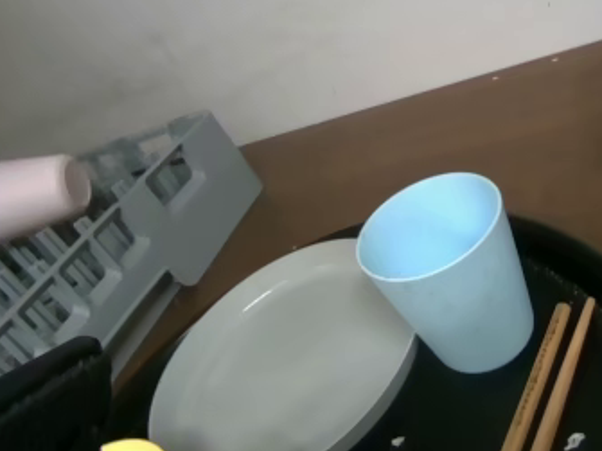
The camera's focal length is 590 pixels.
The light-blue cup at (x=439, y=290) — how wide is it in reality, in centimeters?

7 centimeters

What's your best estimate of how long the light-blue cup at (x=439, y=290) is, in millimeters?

102 millimeters

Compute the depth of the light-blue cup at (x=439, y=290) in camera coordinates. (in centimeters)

26 centimeters

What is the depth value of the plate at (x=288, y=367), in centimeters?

37 centimeters

